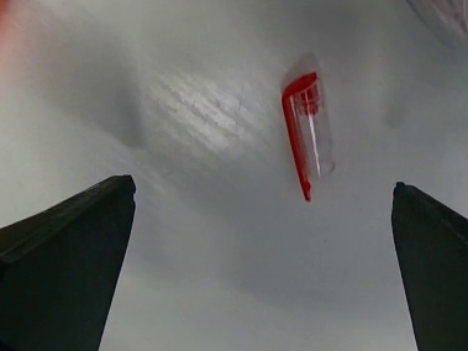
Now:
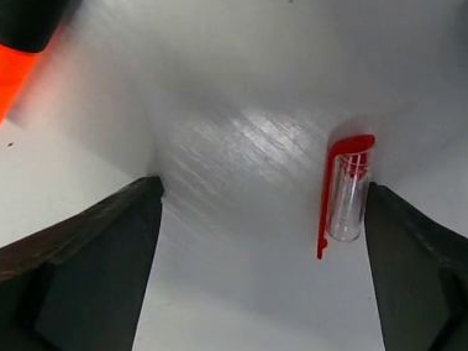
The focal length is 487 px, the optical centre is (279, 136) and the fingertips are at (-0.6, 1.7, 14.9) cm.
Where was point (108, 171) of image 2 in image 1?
[68, 124]
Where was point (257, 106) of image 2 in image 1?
[208, 51]
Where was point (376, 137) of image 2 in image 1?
[317, 74]
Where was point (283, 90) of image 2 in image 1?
[230, 34]
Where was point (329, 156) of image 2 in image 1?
[279, 97]
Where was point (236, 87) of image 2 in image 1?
[186, 32]
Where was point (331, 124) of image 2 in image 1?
[277, 64]
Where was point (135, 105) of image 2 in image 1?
[90, 56]
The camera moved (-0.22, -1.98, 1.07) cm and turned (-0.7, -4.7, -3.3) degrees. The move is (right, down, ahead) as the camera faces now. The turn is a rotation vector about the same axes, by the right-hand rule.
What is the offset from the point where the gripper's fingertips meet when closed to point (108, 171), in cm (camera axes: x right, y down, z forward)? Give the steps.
Match in image 1: (68, 124)
Lens distortion: small
With the camera's turn undone = (68, 124) rotated by (0.7, 4.7, 3.3) degrees = (115, 108)
Parallax in y = 108 - 171 = -63 px
Pixels from centre = 108 - 136 = -28 px
Depth = (focal length * move down - pixels from centre * move ahead) / parallax = (487 * (-1.98) - (-28) * 1.07) / (-63) = (-964.26 - (-29.96)) / (-63) = -934.3 / (-63) = 14.8 cm
Right of the camera = (x - centre x) * depth / focal length = (108 - 279) * 14.8 / 487 = -5.2 cm
Down from the camera = (y - centre y) * depth / focal length = (171 - 136) * 14.8 / 487 = 1.1 cm
From the fingertips = (right, down, depth) - fingertips = (-5.2, 1.1, 14.8) - (-0.6, 1.7, 14.9) = (-4.6, -0.6, -0.1) cm
Between the fingers? maybe
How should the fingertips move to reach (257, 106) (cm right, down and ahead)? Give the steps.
Match in image 1: (208, 51)
Lens distortion: small
With the camera's turn undone = (208, 51) rotated by (0.7, 4.7, 3.3) degrees = (253, 43)
Parallax in y = 43 - 106 = -63 px
Pixels from centre = 43 - 136 = -93 px
Depth = (focal length * move down - pixels from centre * move ahead) / parallax = (487 * (-1.98) - (-93) * 1.07) / (-63) = (-964.26 - (-99.51)) / (-63) = -864.75 / (-63) = 13.7 cm
Right of the camera = (x - centre x) * depth / focal length = (257 - 279) * 13.7 / 487 = -0.6 cm
Down from the camera = (y - centre y) * depth / focal length = (106 - 136) * 13.7 / 487 = -0.8 cm
From the fingertips = (right, down, depth) - fingertips = (-0.6, -0.8, 13.7) - (-0.6, 1.7, 14.9) = (0.0, -2.5, -1.2) cm
Between the fingers? no
